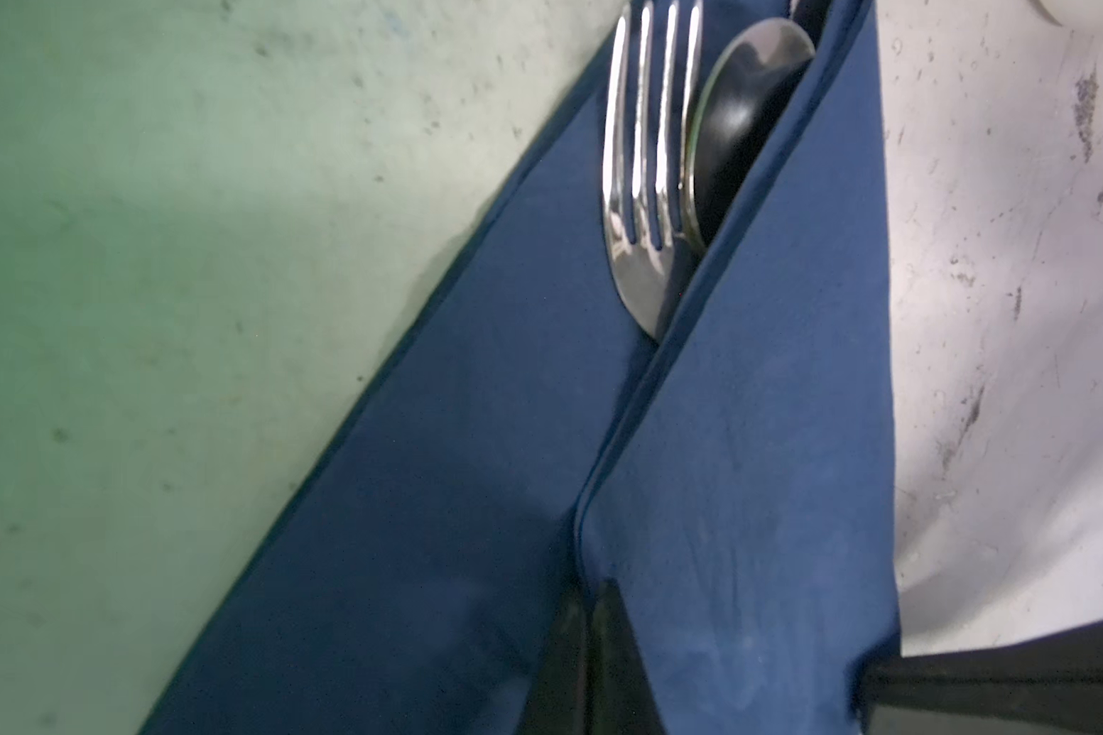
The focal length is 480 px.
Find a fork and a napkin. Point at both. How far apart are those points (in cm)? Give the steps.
Fork: at (650, 258), depth ≈ 9.7 cm
Napkin: at (542, 451), depth ≈ 9.3 cm
Gap across the image ≈ 4.1 cm
Depth gap = 9.7 − 9.3 = 0.4 cm
Straight-line distance = √(gap across the image² + depth gap²) = √(4.1² + 0.4²) = 4.1 cm
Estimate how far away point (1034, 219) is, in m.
0.16
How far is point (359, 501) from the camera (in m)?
0.08
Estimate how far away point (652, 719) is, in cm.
6.3
